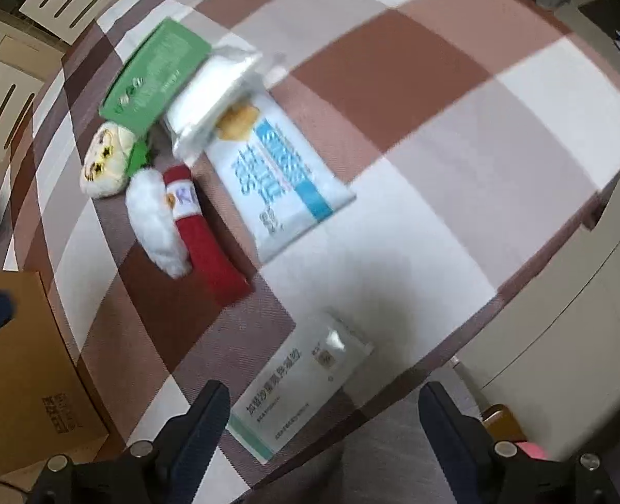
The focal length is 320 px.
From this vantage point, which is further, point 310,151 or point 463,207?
point 310,151

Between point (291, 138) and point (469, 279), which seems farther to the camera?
point (291, 138)

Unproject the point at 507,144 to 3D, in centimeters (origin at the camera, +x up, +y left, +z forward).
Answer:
(5.6, -9.4, 12.8)

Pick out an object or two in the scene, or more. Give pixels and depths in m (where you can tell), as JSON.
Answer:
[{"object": "pale cabinet", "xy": [587, 334], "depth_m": 0.503}, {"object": "cardboard box", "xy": [14, 370]}]

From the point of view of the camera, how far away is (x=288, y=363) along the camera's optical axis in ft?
0.48

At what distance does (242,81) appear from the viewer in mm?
152

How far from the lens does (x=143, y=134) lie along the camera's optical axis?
0.548 ft

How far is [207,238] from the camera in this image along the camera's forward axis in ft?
0.51

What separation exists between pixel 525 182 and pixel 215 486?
0.24 metres

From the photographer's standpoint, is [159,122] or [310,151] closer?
[310,151]

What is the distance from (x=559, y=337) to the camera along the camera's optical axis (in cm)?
53.0

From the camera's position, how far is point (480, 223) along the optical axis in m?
0.13

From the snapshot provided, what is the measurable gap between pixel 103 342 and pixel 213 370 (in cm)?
10.6

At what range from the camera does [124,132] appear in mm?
189

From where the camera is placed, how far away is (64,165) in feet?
0.81

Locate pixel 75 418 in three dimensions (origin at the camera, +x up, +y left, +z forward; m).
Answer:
(-0.122, 0.191, 0.176)

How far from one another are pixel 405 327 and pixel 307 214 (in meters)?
0.07

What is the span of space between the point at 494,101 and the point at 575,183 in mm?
58
